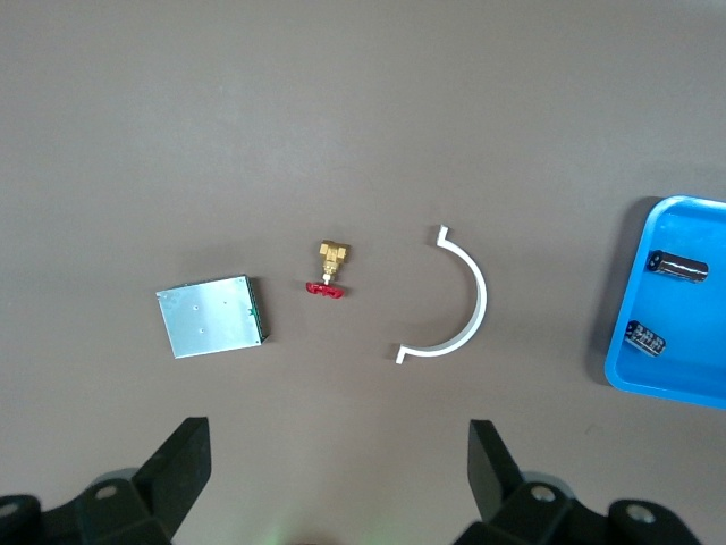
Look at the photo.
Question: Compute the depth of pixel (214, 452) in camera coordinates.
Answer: 68.2 cm

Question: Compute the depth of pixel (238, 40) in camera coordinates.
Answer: 56.6 cm

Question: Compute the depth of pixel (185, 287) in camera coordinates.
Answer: 59.8 cm

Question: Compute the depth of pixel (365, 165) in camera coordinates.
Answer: 58.5 cm

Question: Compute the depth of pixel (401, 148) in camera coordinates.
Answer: 57.8 cm

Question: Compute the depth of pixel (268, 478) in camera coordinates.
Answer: 68.5 cm

